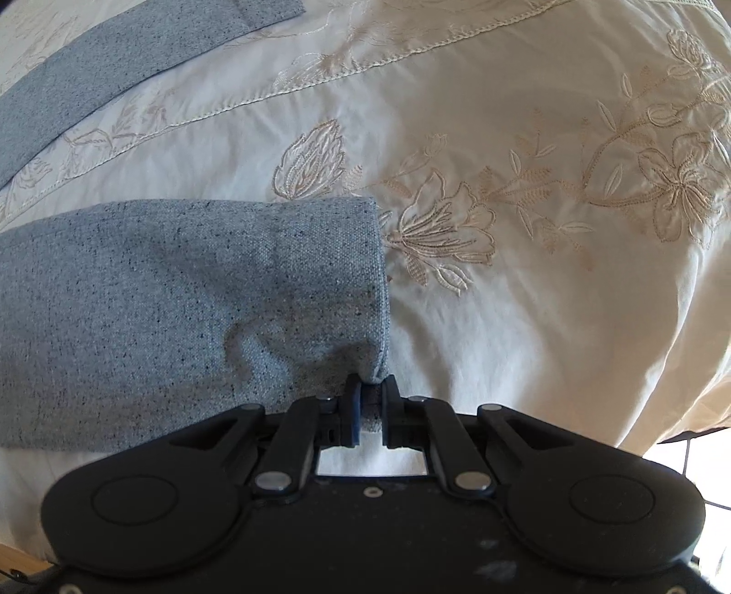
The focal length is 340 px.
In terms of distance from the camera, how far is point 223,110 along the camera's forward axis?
18.5 centimetres

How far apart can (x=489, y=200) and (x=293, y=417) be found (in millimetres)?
157

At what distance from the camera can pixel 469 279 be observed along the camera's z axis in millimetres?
177

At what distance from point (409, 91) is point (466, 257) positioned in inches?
4.60

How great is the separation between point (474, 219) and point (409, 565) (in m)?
0.17

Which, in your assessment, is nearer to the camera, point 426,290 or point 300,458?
point 300,458

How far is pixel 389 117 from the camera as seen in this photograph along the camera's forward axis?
7.27 inches

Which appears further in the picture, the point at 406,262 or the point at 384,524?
the point at 406,262

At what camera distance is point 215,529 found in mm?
41

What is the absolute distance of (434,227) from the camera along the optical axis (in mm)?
180

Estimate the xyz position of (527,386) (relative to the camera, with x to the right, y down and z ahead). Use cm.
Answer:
(8.6, 4.6, 17.3)

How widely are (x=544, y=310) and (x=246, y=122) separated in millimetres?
215

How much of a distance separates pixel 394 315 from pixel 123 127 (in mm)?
251

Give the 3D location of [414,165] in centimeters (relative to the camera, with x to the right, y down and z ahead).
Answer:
(2.3, -8.0, 18.2)

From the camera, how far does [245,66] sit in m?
0.19

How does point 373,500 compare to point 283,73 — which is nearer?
point 373,500

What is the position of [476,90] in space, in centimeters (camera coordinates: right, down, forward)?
(7.0, -14.7, 19.1)

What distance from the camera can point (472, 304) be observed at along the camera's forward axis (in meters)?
0.18

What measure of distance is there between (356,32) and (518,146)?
0.15m

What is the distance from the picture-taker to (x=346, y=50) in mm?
193

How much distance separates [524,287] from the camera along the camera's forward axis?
6.90 inches
